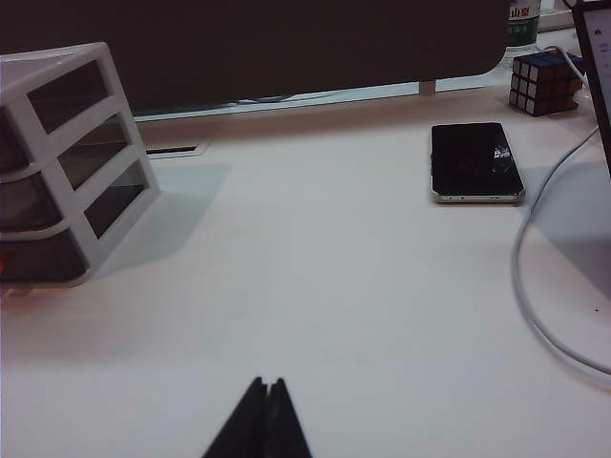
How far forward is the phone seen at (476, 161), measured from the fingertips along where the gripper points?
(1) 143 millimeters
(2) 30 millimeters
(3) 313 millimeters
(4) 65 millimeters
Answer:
3
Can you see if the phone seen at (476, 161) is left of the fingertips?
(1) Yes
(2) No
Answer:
2
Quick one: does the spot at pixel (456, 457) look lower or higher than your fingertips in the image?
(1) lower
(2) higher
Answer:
1
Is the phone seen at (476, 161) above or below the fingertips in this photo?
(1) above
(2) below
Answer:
1
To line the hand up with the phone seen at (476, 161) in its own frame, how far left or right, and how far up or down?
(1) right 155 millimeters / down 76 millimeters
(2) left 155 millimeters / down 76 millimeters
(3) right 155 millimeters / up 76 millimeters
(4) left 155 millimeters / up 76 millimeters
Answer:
1
